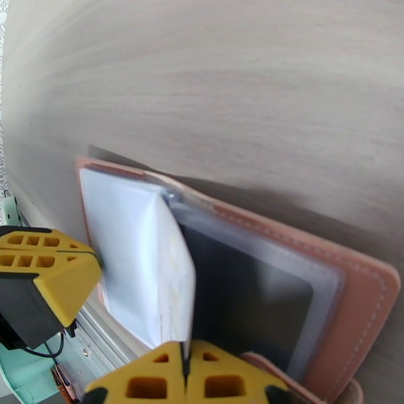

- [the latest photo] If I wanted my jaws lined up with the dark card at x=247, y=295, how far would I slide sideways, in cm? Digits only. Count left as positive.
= -1.5
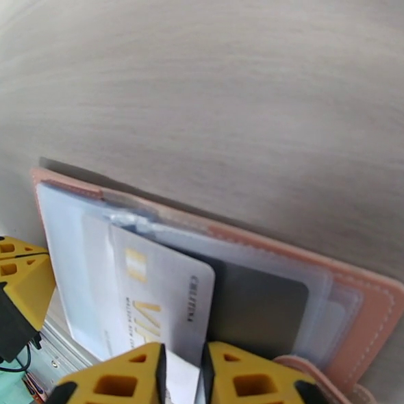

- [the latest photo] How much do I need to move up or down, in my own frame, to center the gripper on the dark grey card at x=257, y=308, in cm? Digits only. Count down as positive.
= -2.5
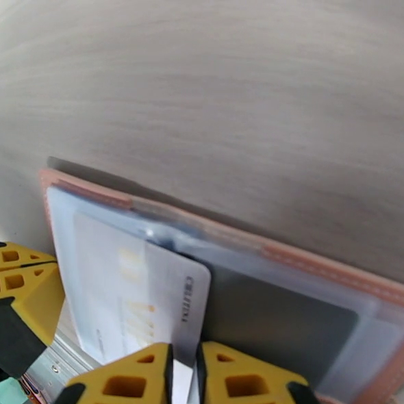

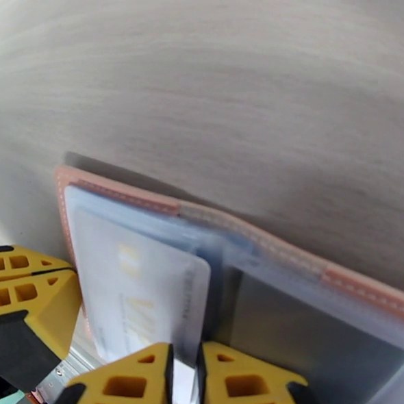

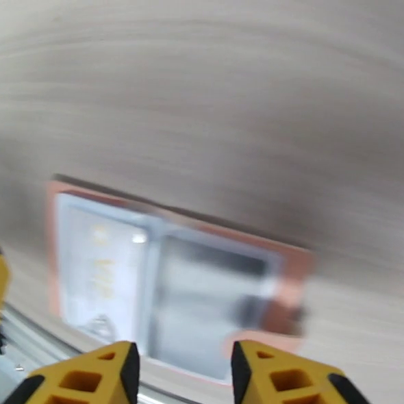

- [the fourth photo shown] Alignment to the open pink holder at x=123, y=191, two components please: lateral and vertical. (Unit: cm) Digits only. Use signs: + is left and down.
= (2.4, -4.8)
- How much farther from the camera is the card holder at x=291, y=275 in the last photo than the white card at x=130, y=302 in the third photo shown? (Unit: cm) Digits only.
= 3.2
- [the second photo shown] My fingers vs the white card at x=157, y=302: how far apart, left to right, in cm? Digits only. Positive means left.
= 1.3
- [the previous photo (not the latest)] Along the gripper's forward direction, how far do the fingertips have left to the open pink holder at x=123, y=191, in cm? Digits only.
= 2.7
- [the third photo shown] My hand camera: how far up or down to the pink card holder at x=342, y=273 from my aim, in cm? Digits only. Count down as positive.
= -4.3
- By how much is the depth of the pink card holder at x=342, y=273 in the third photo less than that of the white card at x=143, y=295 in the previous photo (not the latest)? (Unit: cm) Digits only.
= 3.3
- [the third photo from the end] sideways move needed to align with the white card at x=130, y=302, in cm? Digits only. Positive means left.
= 2.4
